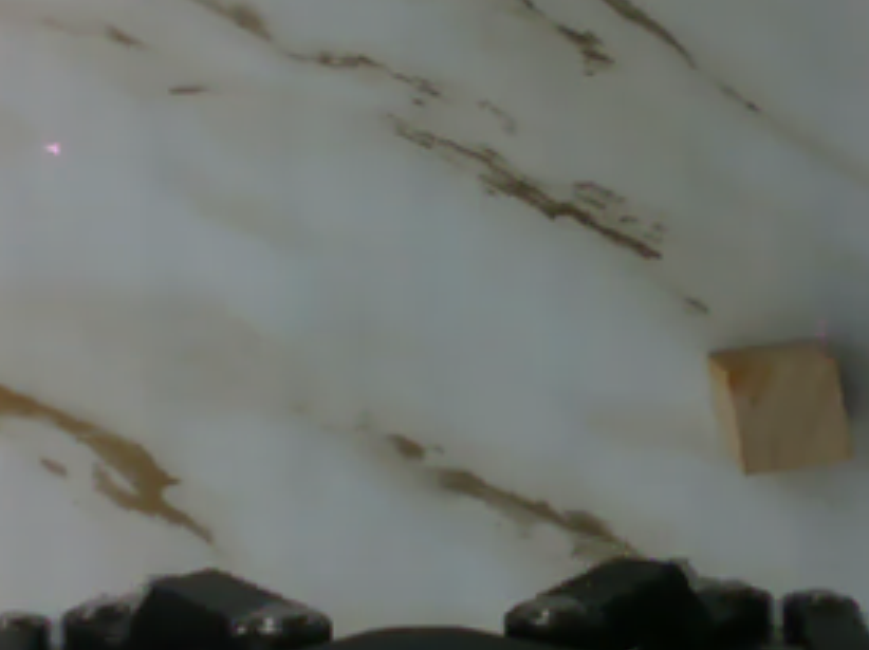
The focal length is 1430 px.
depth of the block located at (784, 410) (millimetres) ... 398
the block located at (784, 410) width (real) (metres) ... 0.03
